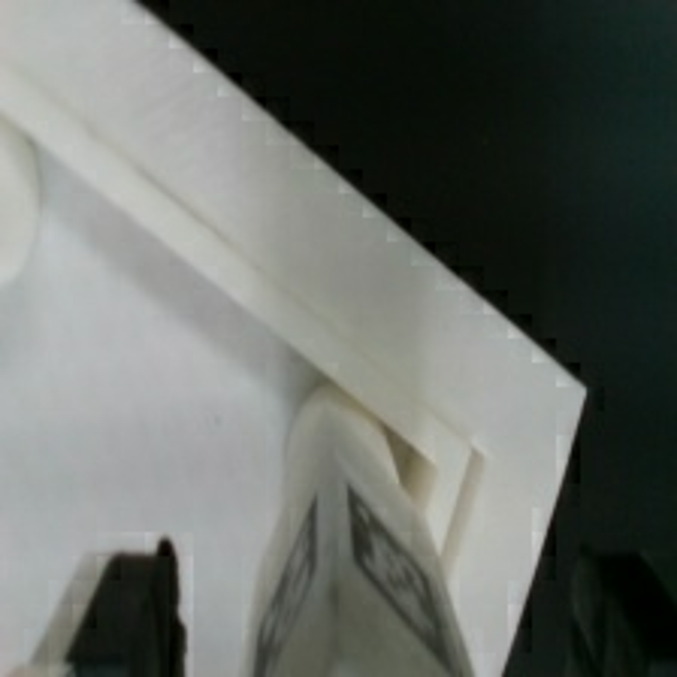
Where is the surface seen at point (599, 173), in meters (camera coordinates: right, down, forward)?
(0.077, -0.027, 0.145)

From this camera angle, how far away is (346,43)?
0.14 meters

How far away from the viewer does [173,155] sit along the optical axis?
4.43 inches

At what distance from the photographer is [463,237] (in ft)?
0.47

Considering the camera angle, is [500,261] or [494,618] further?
[500,261]

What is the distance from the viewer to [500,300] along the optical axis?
5.79 inches

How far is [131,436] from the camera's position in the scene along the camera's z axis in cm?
14.5

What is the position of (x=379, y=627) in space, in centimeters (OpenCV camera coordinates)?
(0.5, 2.4, 7.1)

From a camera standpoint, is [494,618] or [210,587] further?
[210,587]

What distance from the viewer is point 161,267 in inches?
5.55

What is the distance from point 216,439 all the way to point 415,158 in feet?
0.25

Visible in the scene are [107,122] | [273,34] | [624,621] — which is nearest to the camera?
[624,621]

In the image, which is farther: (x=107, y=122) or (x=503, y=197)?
(x=503, y=197)

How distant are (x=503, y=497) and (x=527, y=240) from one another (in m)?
0.05

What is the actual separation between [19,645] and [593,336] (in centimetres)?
18.7

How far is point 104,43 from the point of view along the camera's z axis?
110 mm

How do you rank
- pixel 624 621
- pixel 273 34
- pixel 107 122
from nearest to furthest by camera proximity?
pixel 624 621 < pixel 107 122 < pixel 273 34

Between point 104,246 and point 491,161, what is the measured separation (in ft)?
0.38

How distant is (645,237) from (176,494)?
151 millimetres

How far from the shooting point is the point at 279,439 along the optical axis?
147 mm

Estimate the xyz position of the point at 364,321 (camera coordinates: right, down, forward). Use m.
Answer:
(0.005, -0.002, 0.118)

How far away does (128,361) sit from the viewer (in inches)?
5.63
